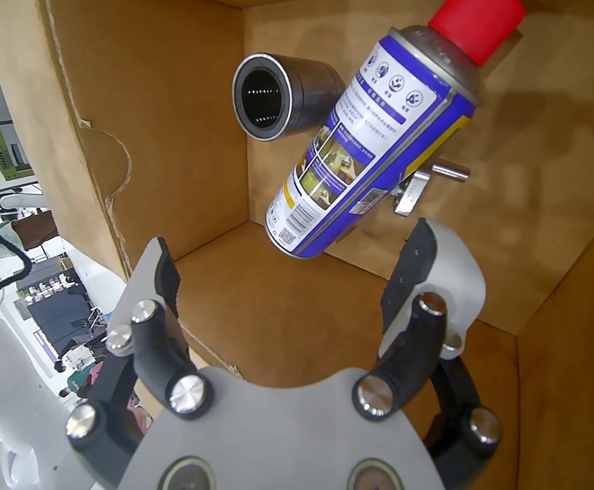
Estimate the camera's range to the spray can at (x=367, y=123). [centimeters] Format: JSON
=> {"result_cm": 12.4}
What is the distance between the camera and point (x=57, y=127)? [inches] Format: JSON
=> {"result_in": 5.7}
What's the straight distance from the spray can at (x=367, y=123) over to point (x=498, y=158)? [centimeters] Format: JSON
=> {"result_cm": 9.3}
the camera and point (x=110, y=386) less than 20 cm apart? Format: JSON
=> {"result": true}
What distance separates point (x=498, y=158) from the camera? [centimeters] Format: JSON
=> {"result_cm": 14.6}
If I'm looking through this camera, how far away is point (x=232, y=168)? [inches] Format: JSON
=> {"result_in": 10.1}
